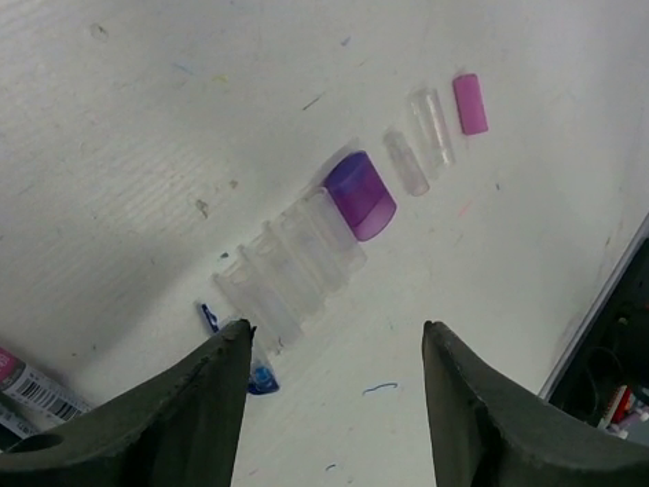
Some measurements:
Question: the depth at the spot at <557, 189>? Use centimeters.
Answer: 35.7 cm

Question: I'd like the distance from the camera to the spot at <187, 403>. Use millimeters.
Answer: 92 mm

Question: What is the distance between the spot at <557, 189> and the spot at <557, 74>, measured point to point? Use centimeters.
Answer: 7.6 cm

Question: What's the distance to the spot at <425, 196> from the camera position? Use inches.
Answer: 10.7 in

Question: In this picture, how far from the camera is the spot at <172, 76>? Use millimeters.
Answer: 185 mm

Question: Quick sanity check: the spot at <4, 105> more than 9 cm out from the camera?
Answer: Yes

